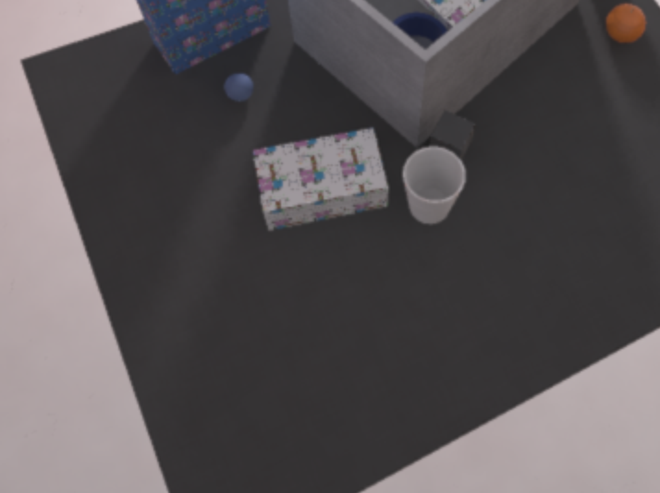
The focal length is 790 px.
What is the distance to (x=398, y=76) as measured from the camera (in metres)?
1.00

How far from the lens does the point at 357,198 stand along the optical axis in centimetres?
104.7

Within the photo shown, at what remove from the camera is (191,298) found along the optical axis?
3.477ft

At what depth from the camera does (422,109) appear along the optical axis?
40.35 inches

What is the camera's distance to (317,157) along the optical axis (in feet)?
3.45

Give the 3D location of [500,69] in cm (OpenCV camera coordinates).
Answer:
(25.4, -26.7, 114.6)

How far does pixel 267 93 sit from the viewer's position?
1165 millimetres

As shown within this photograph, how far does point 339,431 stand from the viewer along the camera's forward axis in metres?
0.99

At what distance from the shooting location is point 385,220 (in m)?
1.08

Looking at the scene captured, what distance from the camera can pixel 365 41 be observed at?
1005mm
